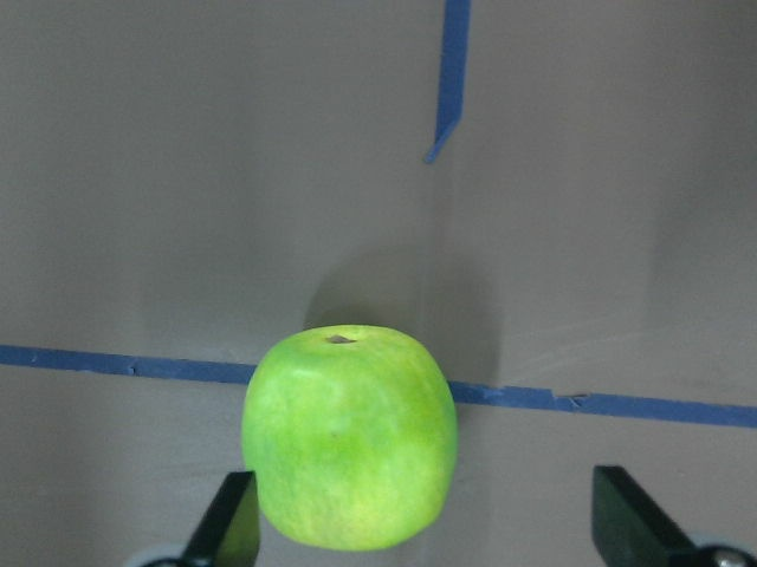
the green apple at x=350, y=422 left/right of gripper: Left.
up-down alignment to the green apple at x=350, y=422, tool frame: 11 millimeters up.
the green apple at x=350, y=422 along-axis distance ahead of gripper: 18 millimeters.
